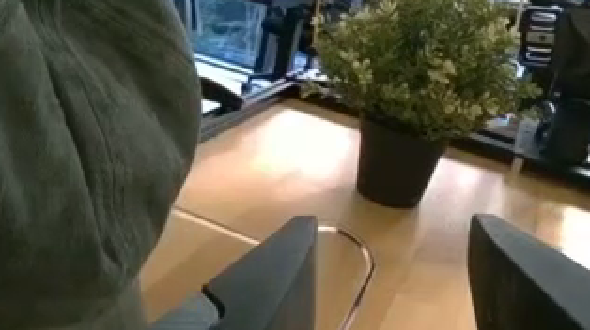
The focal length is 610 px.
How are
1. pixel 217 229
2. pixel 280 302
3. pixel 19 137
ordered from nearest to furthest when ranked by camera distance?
pixel 280 302 → pixel 19 137 → pixel 217 229

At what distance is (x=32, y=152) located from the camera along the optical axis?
8.01 inches

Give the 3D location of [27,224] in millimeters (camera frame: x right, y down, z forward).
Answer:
(-84, 19, 200)

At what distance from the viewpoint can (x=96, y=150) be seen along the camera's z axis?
22.5 cm

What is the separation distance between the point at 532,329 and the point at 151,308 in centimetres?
34.2

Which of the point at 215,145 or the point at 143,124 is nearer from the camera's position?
the point at 143,124

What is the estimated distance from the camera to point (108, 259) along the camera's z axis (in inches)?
8.84

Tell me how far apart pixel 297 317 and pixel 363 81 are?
454mm

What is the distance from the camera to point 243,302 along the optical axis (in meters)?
0.07

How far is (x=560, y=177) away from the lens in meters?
0.73

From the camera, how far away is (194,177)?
57.3 cm

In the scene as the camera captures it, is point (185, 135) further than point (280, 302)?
Yes

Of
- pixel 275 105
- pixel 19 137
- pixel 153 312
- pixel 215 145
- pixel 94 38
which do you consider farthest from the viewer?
pixel 275 105

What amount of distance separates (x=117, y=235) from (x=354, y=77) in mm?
328

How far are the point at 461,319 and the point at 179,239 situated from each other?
21.7 cm

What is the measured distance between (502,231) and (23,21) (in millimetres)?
179

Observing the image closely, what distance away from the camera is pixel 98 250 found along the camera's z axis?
0.720 feet

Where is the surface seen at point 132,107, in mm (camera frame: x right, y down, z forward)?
(-65, -23, 249)

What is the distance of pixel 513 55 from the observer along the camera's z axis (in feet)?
1.60

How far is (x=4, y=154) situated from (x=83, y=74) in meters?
0.05

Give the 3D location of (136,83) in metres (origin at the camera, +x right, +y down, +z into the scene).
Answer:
(-0.066, -0.035, 0.259)

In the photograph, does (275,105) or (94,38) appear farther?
(275,105)

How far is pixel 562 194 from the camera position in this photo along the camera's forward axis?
69.7cm
